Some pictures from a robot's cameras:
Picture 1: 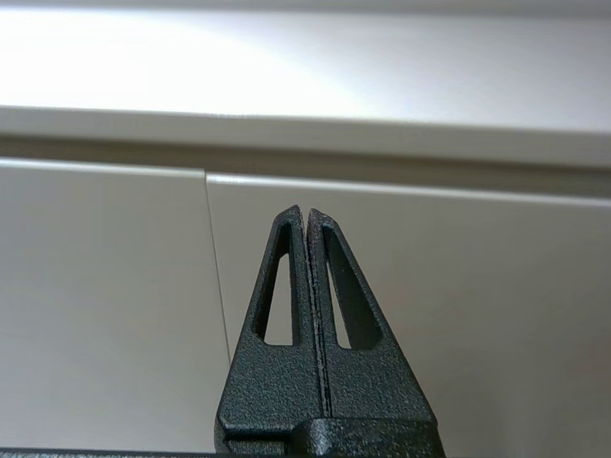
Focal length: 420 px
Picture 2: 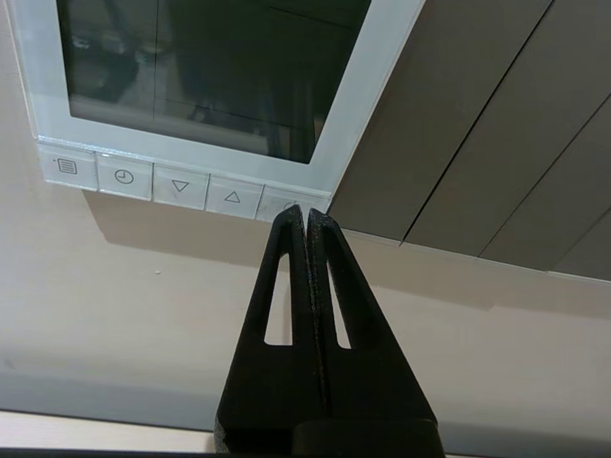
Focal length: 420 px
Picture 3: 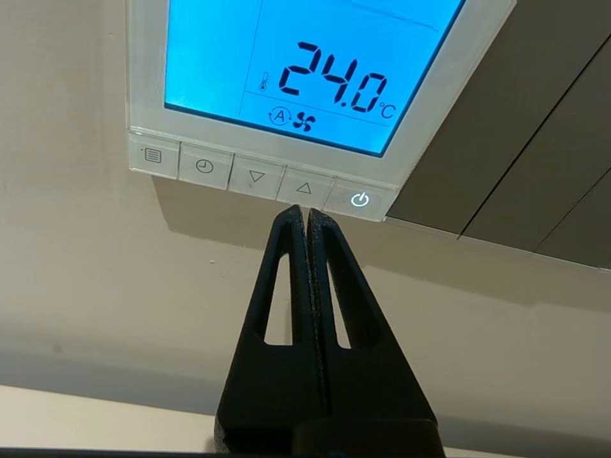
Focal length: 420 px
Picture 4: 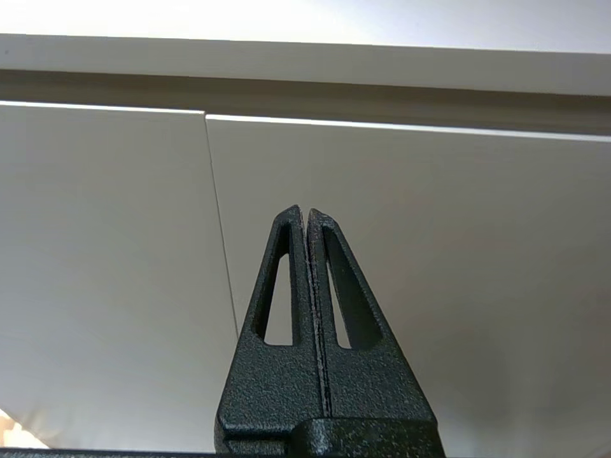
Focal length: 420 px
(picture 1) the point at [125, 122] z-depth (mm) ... 283
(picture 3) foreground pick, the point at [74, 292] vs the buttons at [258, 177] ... buttons at [258, 177]
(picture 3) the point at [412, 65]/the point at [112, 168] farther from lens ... point at [112, 168]
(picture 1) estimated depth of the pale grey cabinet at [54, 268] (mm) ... 372
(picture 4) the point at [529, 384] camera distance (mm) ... 468
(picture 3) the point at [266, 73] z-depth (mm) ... 109
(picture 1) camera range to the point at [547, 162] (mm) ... 283
